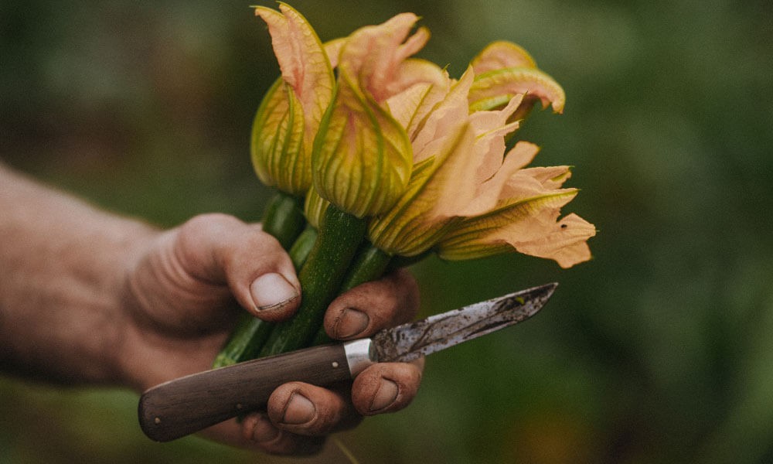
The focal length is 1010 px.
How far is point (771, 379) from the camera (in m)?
0.558
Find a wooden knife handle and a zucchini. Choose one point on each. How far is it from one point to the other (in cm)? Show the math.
Wooden knife handle: pixel (233, 390), depth ≈ 39.6 cm
Zucchini: pixel (319, 281), depth ≈ 38.9 cm
Gap across the image ≈ 5.5 cm
Depth gap = 39.6 − 38.9 = 0.7 cm
Straight-line distance = √(gap across the image² + depth gap²) = √(5.5² + 0.7²) = 5.5 cm
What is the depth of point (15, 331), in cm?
52.8
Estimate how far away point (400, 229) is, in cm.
36.0
